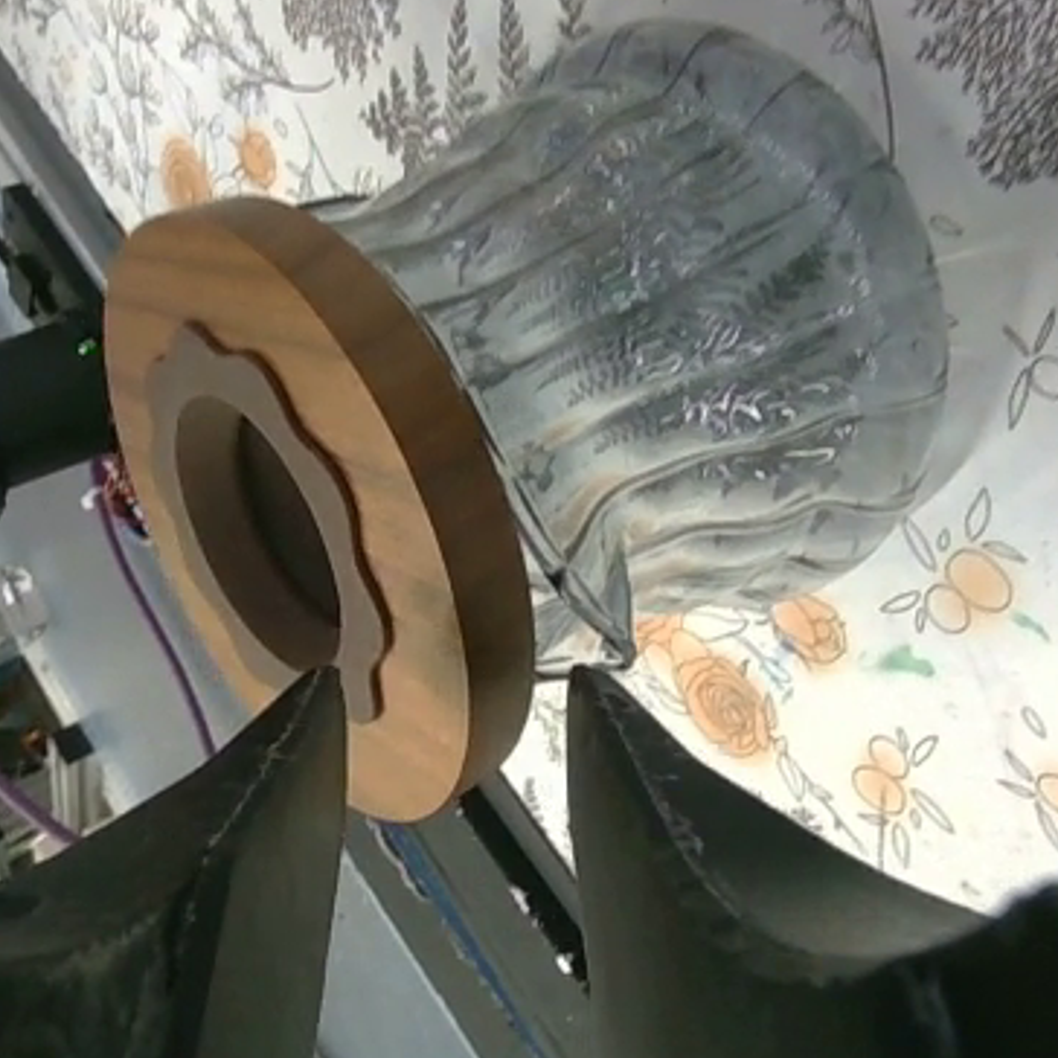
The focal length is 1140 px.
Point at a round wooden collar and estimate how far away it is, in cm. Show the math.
Location: (318, 489)
Endpoints: (217, 205), (436, 809)
Apparent span = √((436 - 217)² + (809 - 205)²) = 642 px
Real span ≈ 8.9 cm
Depth = focal length × real span / apparent span = 1140 × 8.9 / 642 = 15.8 cm
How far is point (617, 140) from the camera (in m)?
0.18
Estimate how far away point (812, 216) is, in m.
0.18
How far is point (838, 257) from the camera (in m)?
0.18
